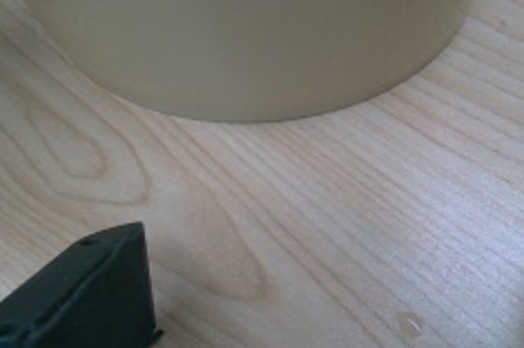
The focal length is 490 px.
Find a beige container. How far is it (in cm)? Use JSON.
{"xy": [230, 30], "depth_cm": 9.6}
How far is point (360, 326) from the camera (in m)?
0.10
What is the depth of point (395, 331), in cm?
9.9
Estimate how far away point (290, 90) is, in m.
0.11
